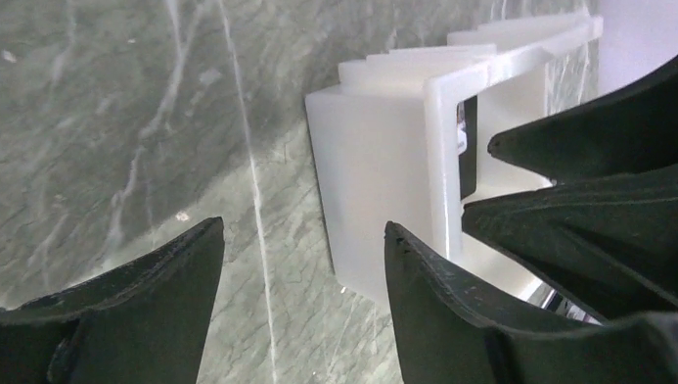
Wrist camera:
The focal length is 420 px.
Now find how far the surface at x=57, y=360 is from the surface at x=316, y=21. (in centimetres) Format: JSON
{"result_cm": 17}
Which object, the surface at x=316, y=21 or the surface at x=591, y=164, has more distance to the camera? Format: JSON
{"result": "surface at x=591, y=164"}
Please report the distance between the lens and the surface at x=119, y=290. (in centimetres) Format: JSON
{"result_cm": 8}
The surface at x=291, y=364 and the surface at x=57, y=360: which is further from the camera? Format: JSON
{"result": "surface at x=291, y=364"}
